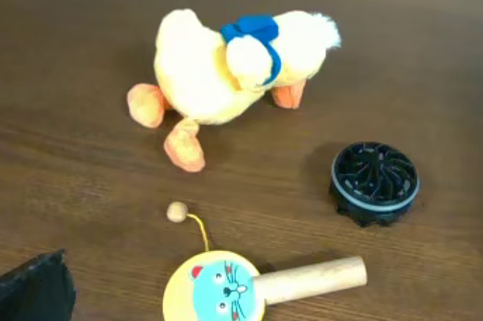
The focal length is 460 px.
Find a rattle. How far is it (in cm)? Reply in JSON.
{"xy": [219, 293], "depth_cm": 22.1}
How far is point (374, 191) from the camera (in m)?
0.263
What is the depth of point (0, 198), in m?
0.264
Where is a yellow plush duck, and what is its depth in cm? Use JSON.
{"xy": [219, 66], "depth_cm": 28.0}
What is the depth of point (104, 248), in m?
0.246
